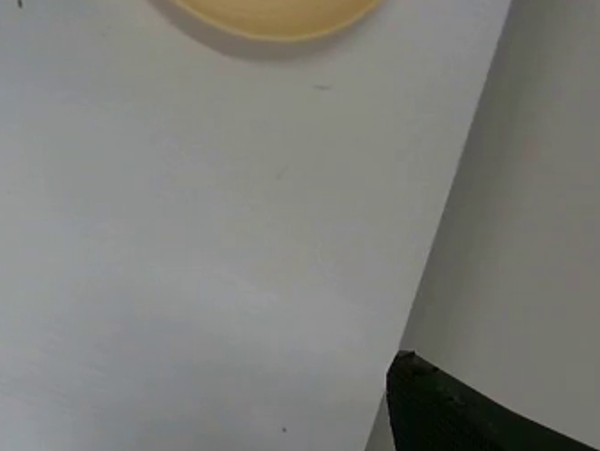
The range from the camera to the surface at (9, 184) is 32.8 cm.
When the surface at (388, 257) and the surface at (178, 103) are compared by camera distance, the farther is the surface at (388, 257).
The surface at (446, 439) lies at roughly 11.1 cm from the camera.
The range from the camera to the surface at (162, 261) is 36.9 cm.
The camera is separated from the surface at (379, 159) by 43.6 cm.
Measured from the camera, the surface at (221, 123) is 38.3 cm away.
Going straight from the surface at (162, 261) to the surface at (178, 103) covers 8.3 cm.
